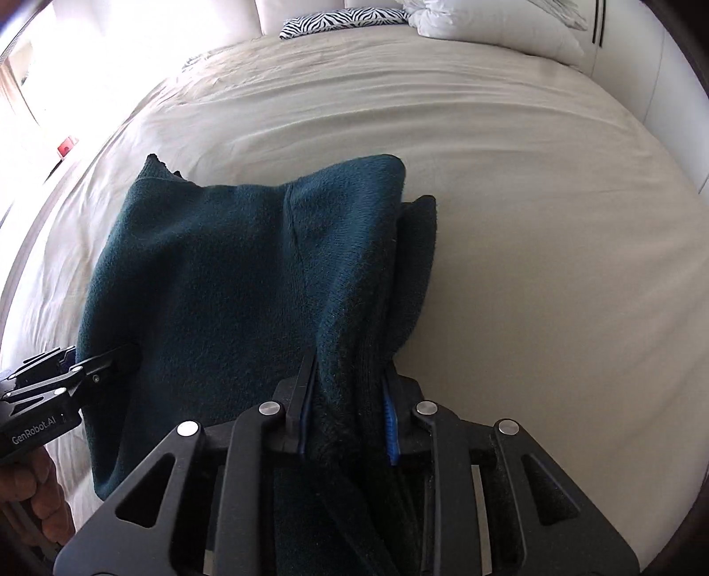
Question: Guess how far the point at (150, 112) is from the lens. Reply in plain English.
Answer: The distance from the camera to the point at (150, 112) comes out to 43.9 cm.

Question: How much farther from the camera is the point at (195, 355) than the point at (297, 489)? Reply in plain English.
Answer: The point at (195, 355) is farther from the camera than the point at (297, 489) by 3.7 cm.

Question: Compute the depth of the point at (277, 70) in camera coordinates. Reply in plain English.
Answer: The depth of the point at (277, 70) is 39.0 cm.

